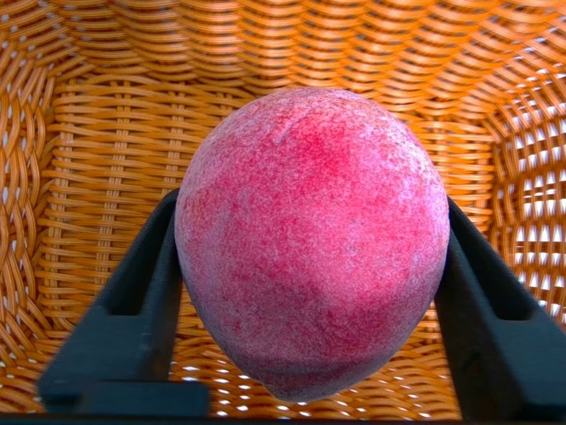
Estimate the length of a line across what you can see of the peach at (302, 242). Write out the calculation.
Real span ≈ 6.5 cm
Edges: (197, 309), (431, 162)
Span in the image = √((431 − 197)² + (309 − 162)²) = 276 px
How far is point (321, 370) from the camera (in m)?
0.085
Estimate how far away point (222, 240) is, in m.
0.082
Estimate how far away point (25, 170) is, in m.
0.172
